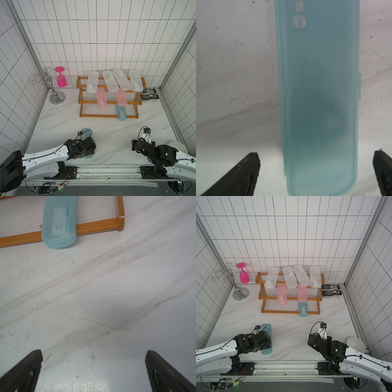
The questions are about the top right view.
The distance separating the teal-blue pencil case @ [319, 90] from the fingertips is 56 millimeters.
